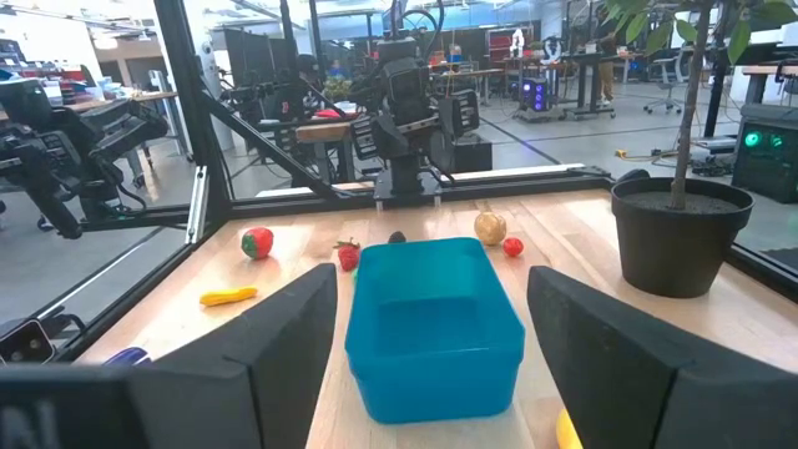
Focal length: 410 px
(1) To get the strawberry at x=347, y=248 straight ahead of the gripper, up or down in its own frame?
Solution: down
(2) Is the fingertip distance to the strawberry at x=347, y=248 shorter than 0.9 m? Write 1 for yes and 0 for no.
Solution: 1
